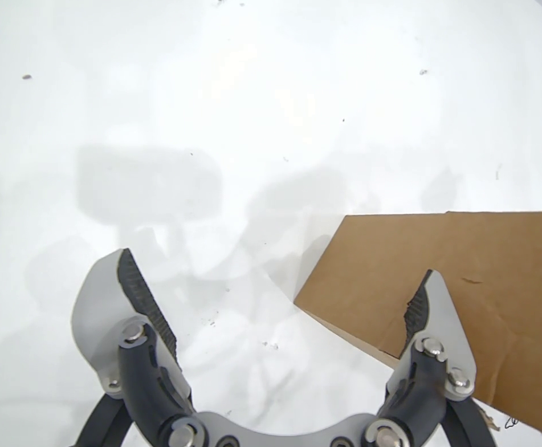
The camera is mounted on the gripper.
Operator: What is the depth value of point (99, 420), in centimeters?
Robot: 7 cm.
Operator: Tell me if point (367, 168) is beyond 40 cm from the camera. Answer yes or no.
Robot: No.
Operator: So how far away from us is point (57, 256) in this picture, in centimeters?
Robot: 13 cm.
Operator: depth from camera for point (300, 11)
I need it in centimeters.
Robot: 19 cm.
